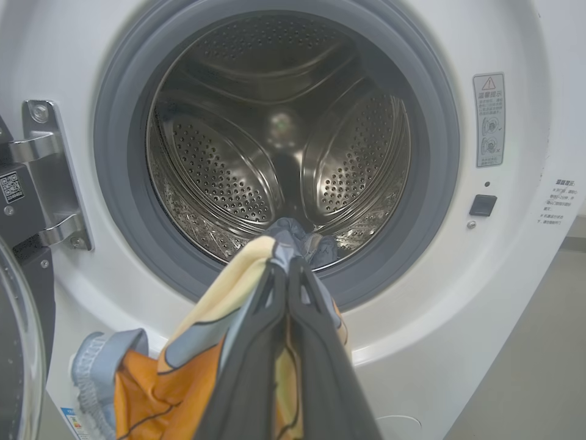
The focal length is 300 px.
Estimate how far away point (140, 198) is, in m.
0.293
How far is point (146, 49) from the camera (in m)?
0.225
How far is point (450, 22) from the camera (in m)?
0.227
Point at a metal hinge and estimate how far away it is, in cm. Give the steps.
Location: (36, 151)
Endpoints: (26, 101), (61, 241)
Apparent size = √((61 - 26)² + (241 - 101)²) = 144 px
Real size ≈ 11.9 cm
Depth = focal length · real size / apparent size = 300 · 11.9 / 144 = 24.8 cm
